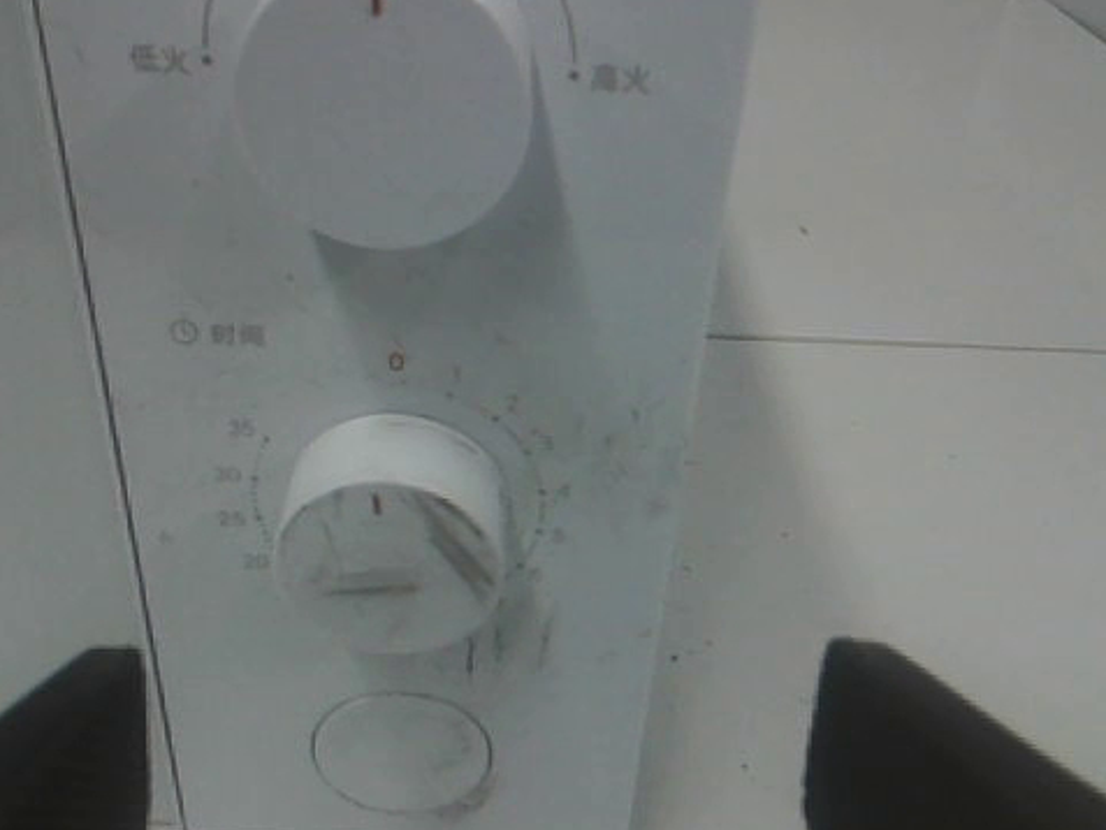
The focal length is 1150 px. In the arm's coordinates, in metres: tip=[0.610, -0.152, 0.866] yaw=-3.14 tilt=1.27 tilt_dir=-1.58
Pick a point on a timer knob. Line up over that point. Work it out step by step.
Timer knob: pixel (390, 536)
Spot straight below the gripper: below the image
Gap right in the image ~ -0.011 m
Gap up in the image ~ 0.055 m
Image right, in the arm's axes = (cos(yaw), sin(yaw)) = (cos(-3.14), sin(-3.14)) = (-1.000, -0.002)
Image up, in the arm's axes = (-sin(yaw), cos(yaw)) = (0.002, -1.000)
Move = gap right * image right + gap up * image up = -0.011 * (-1.000, -0.002) + 0.055 * (0.002, -1.000) = (0.011, -0.055) m
Goal = tip + move = (0.610, -0.152) + (0.011, -0.055) = (0.621, -0.207) m
Distance to move = sqrt(0.011**2 + (-0.055)**2) = 0.056 m
Already lined up (within 0.02 m)? 0.056 >= 0.02, so no
